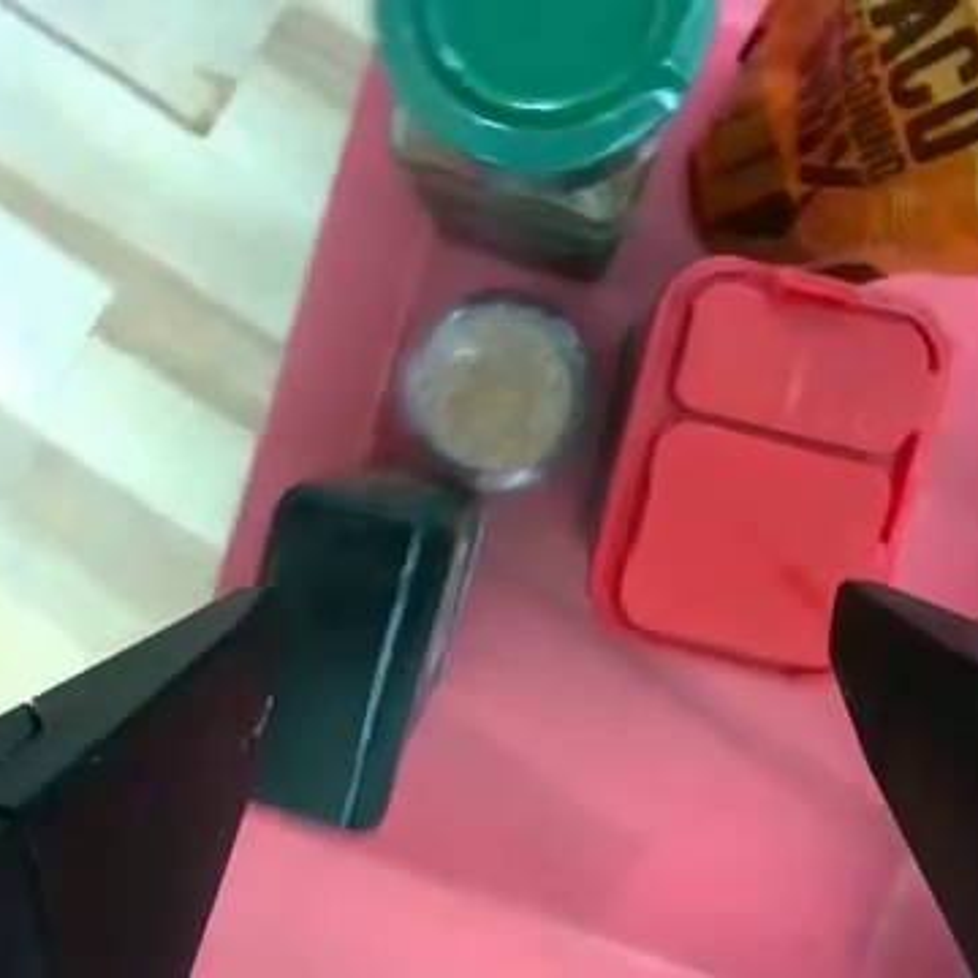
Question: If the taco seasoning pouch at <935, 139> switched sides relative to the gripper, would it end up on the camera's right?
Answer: No

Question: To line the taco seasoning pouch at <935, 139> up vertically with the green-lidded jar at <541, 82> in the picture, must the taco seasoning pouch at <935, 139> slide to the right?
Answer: No

